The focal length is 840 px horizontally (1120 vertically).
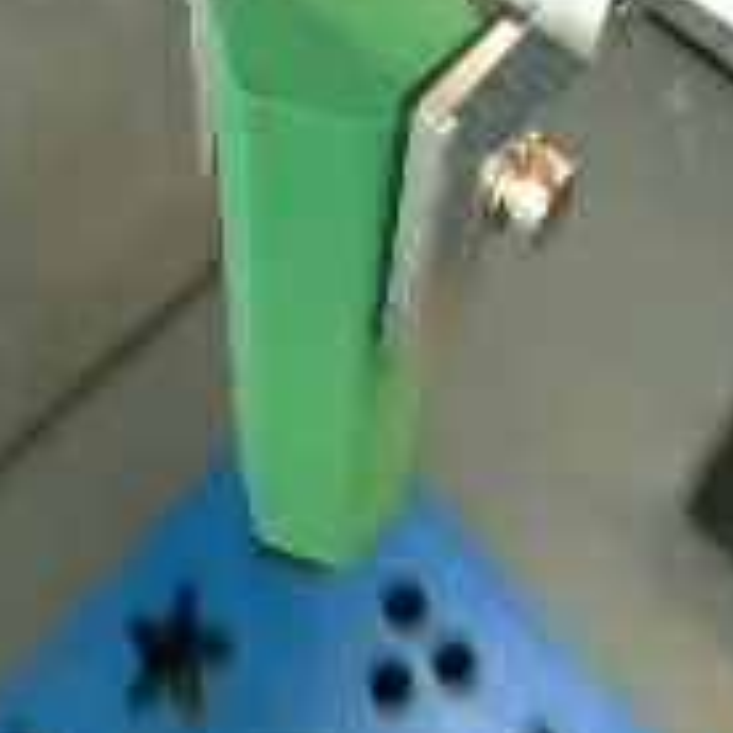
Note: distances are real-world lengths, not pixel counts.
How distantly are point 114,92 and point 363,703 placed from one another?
282 millimetres

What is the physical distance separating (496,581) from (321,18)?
265 millimetres

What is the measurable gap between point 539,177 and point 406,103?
0.065 feet

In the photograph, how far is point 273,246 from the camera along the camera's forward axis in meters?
0.13

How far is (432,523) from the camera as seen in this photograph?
14.64 inches

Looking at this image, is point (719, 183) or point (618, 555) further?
point (719, 183)

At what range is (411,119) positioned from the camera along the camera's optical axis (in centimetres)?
11.7

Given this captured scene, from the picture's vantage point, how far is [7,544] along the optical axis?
40.8 centimetres

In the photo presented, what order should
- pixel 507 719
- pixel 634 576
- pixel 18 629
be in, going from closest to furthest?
pixel 507 719 → pixel 18 629 → pixel 634 576

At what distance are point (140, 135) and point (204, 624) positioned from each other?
22.2 cm

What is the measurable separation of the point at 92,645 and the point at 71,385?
0.14 meters

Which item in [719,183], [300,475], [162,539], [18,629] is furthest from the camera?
[719,183]

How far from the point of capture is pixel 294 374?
15.2 cm

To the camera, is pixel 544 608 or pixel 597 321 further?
pixel 597 321

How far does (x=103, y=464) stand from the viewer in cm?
43.2

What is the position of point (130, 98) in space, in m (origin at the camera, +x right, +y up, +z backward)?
(-0.132, 0.113, -0.456)

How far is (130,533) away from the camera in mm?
415

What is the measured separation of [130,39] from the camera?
453 millimetres

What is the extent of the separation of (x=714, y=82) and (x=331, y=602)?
409 millimetres

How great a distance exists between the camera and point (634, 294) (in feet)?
1.65

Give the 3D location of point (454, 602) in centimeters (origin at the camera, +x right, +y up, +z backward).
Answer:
(3.6, -7.5, -35.6)

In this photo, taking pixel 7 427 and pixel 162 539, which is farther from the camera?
pixel 7 427

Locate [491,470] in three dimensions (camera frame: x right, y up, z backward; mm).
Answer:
(64, -41, -445)
